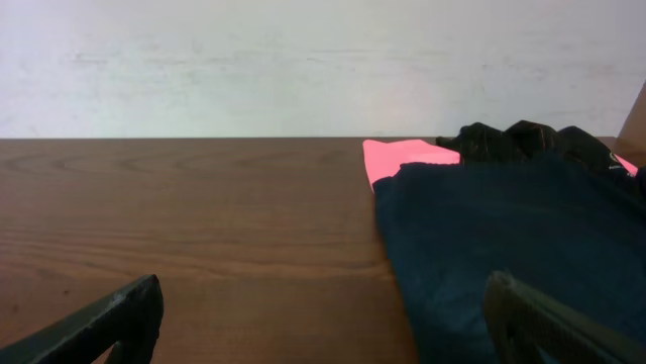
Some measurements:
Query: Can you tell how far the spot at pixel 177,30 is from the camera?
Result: Roughly 0.520 metres.
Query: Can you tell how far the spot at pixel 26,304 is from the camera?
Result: Roughly 0.293 metres.
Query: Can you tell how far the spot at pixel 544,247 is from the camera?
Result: Roughly 0.302 metres.
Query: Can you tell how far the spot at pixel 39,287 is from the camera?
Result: Roughly 0.308 metres.
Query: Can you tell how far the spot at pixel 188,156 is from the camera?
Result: Roughly 0.543 metres.
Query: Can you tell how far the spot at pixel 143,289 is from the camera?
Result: Roughly 0.086 metres.
